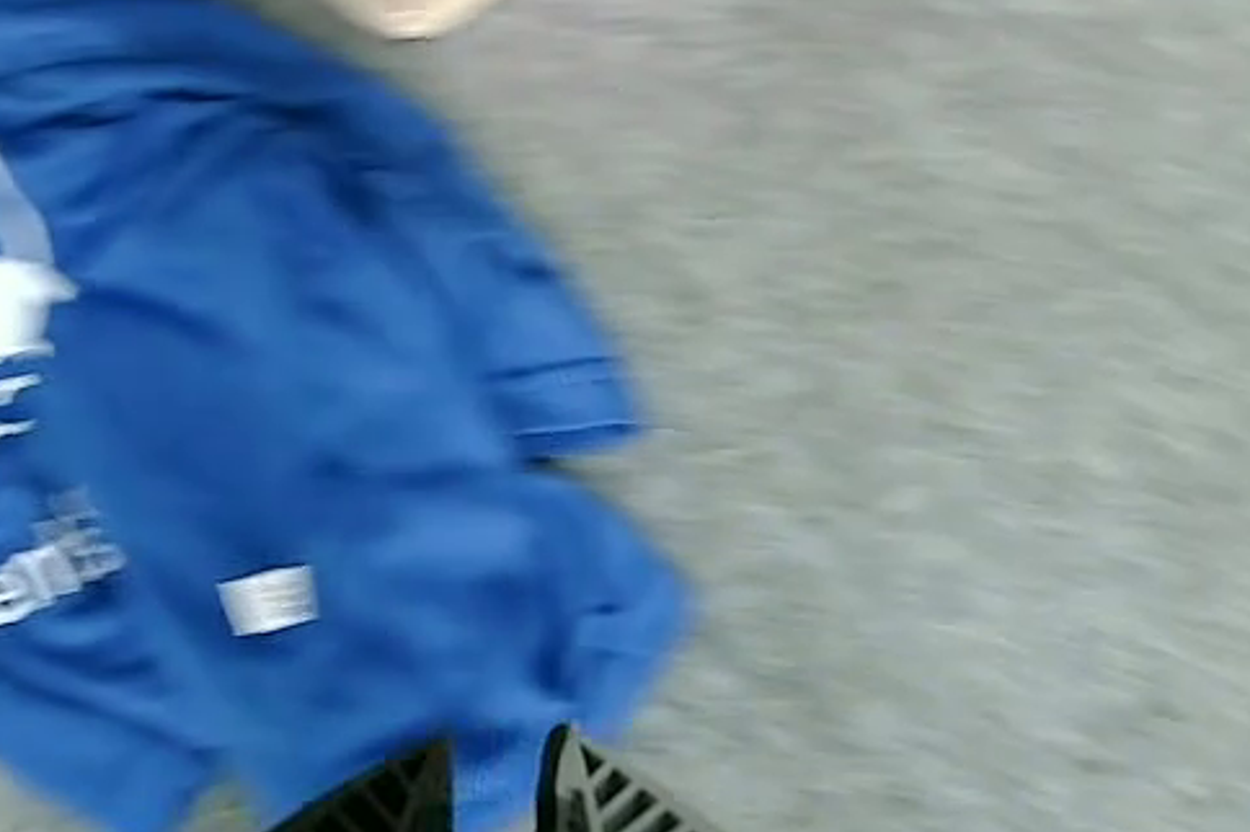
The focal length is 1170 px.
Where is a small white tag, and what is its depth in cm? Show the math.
Pixel: (269, 600)
Edge pixels: (225, 613), (313, 591)
Size in pixels = sqrt((313 - 225)^2 + (613 - 591)^2) = 91 px
Real size ≈ 2.1 cm
Distance = focal length * real size / size in pixels = 1170 * 2.1 / 91 = 27.0 cm
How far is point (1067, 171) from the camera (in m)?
0.312
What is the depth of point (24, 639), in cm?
27.9
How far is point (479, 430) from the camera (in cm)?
29.4
